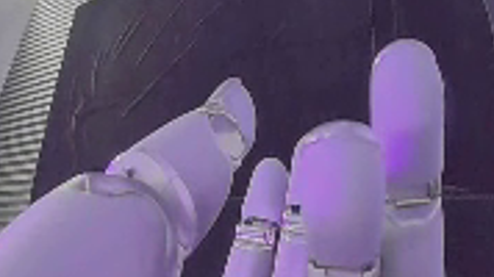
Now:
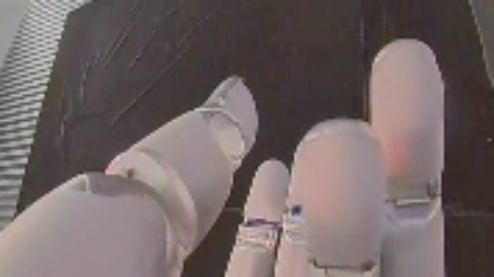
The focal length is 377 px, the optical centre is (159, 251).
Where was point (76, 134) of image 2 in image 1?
[87, 127]
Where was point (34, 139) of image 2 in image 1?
[45, 134]
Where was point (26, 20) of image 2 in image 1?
[35, 15]
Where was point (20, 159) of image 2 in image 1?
[32, 153]
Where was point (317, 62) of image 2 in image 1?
[327, 49]
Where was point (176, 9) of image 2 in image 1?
[185, 1]
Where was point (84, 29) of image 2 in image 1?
[93, 23]
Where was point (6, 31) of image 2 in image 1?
[15, 28]
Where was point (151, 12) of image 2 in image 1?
[160, 4]
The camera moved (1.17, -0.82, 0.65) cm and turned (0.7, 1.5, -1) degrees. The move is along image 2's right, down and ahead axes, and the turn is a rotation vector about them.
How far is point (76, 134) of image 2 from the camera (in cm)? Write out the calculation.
Match in image 1: (87, 127)
Lens distortion: too large to triangulate
Depth by eye ≈ 109.6 cm
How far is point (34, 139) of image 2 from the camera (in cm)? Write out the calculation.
Match in image 1: (45, 134)
Lens distortion: too large to triangulate
Depth by eye ≈ 118.5 cm
